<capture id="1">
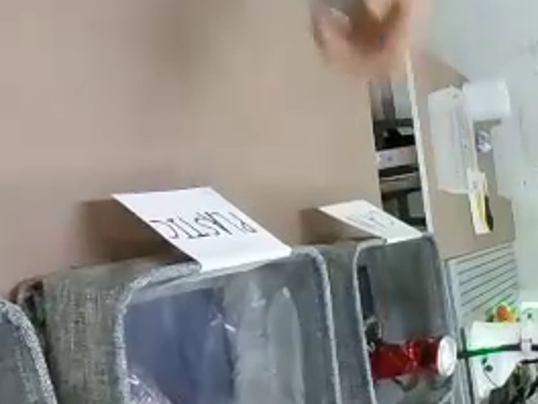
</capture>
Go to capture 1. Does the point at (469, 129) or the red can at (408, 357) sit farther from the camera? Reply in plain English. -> The point at (469, 129) is further away.
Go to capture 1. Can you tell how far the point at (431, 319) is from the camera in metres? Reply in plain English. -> The depth is 0.97m.
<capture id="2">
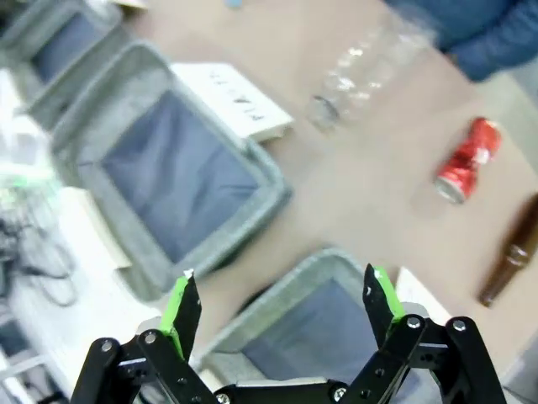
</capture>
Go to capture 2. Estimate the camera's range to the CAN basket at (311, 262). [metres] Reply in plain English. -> Close to 0.29m.
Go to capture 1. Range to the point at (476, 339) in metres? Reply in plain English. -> Its depth is about 2.01m.
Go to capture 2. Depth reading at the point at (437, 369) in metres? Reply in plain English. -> About 0.09m.
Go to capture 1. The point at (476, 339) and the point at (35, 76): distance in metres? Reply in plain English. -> About 1.73m.
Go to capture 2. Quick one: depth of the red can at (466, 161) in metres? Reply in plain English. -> The depth is 0.34m.
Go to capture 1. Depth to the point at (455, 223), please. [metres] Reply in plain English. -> It's roughly 2.07m from the lens.
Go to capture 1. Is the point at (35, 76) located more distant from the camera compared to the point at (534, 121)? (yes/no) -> no
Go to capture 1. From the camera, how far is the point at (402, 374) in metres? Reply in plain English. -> Around 0.87m.
